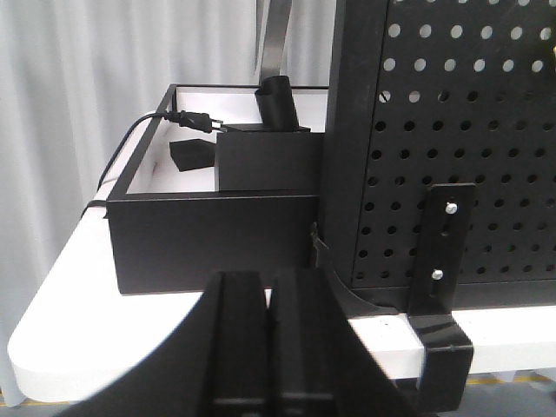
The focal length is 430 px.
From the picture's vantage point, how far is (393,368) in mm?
266

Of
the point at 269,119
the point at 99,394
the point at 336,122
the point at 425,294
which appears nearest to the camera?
the point at 99,394

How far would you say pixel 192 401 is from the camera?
0.061 meters

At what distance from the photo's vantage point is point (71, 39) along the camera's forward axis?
0.865m

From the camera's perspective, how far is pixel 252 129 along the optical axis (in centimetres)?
59.4

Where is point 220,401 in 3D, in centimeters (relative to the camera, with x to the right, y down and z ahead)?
(-0.7, 3.3, 6.8)

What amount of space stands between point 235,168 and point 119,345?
0.421 ft

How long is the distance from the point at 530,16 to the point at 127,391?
240 mm

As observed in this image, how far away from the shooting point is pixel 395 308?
27.9 cm

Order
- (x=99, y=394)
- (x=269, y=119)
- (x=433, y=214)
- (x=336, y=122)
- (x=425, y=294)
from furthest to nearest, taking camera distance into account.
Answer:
1. (x=269, y=119)
2. (x=425, y=294)
3. (x=433, y=214)
4. (x=336, y=122)
5. (x=99, y=394)

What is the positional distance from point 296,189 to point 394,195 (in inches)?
2.59

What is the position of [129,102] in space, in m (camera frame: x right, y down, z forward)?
(-0.298, -0.189, 0.932)

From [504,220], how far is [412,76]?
111 mm

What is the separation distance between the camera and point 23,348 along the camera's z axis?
0.824 ft

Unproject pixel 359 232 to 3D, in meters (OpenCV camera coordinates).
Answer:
(0.054, 0.025, 0.253)

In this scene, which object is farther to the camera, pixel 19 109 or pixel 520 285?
pixel 19 109

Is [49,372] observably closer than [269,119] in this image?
Yes

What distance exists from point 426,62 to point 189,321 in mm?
185

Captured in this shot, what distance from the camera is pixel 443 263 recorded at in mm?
265

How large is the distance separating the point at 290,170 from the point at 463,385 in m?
0.171

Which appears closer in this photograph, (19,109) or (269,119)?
(269,119)

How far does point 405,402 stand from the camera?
0.220 feet

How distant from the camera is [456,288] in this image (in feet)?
0.917
